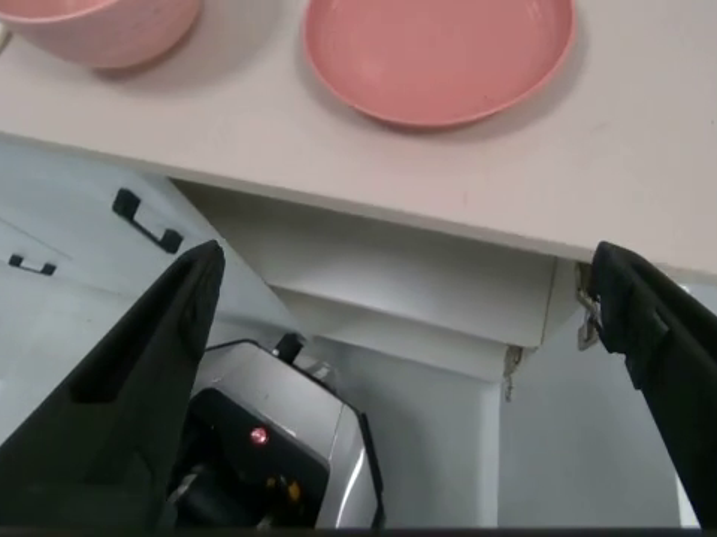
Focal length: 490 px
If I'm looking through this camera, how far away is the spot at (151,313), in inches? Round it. Around 4 inches.
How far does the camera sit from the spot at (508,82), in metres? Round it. 0.28 metres or so.
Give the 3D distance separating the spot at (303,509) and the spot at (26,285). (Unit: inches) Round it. I get 38 inches.
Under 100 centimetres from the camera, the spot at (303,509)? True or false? True
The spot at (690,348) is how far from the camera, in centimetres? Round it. 8 centimetres from the camera.
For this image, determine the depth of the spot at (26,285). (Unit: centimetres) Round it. Approximately 124 centimetres.
